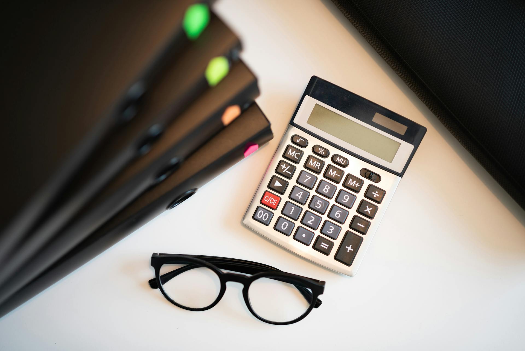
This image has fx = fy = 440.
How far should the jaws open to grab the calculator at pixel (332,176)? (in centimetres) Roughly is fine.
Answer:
10 centimetres
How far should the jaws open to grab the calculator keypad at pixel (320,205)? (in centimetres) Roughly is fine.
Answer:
10 centimetres
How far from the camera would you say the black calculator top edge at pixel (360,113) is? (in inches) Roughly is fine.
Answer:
14 inches
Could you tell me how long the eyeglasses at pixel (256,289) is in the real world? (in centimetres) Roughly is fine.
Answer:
14 centimetres
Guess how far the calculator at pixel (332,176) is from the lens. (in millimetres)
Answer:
360 millimetres
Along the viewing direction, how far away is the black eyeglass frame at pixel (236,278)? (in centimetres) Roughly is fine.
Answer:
34 centimetres
